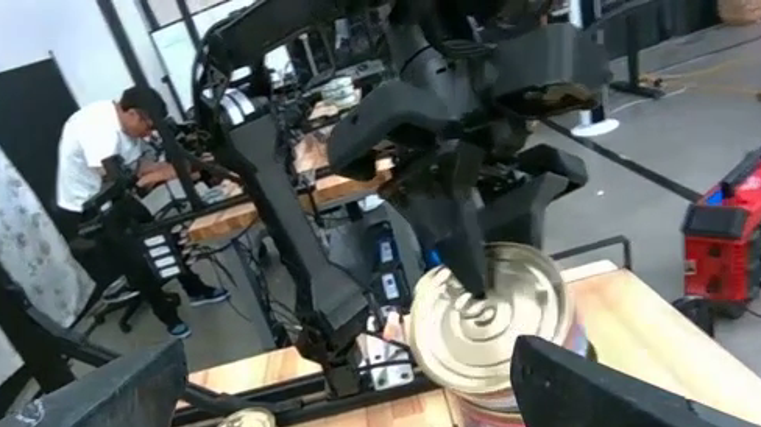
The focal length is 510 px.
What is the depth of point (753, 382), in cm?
33.0
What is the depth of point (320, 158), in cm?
189.6
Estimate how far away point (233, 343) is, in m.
2.64
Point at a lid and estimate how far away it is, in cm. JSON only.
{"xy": [463, 329], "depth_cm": 29.2}
